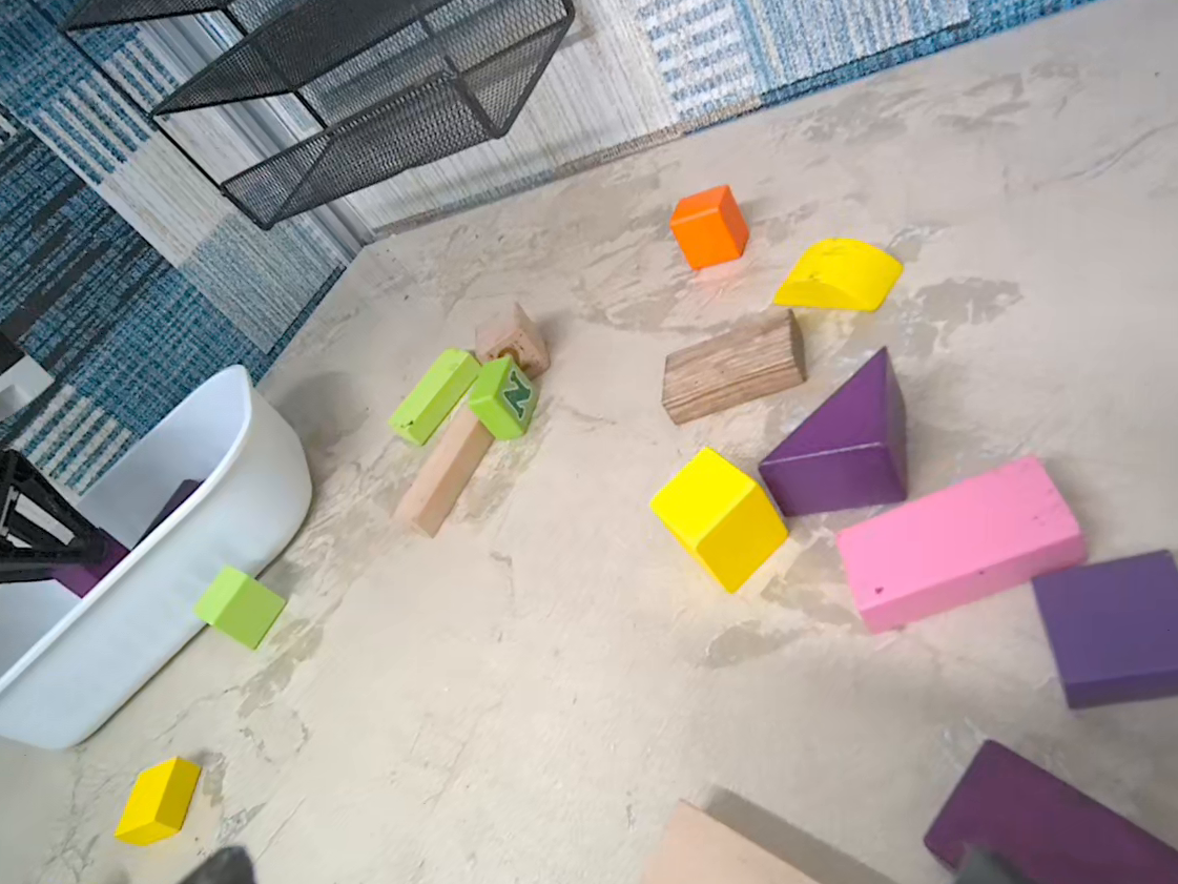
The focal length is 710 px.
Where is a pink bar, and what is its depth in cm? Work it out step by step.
Position in the image: (958, 540)
Edge pixels: (940, 491), (980, 599)
Size in the image = sqrt((980 - 940)**2 + (599 - 491)**2) = 115 px
Real size ~ 3.1 cm
Depth = focal length * real size / size in the image = 710 * 3.1 / 115 = 19.1 cm
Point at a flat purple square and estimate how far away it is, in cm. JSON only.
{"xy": [1127, 629], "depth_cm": 16.8}
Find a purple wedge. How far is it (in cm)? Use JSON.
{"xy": [839, 448], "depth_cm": 22.5}
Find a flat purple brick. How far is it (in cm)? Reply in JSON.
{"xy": [1139, 874], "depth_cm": 14.3}
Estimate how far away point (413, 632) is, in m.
0.334
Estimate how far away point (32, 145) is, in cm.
60.1
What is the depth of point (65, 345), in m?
0.626
